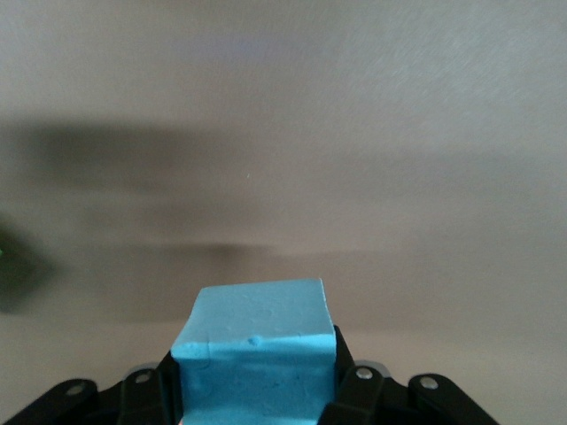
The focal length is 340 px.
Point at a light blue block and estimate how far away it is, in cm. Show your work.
Location: (254, 349)
Endpoints: (171, 351), (335, 351)
Apparent size = 335 - 171 = 164 px
Actual size ≈ 5.7 cm
Depth = focal length · actual size / apparent size = 340 · 5.7 / 164 = 11.8 cm
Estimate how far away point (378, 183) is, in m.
0.233
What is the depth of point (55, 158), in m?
0.219
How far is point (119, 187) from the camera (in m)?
0.227
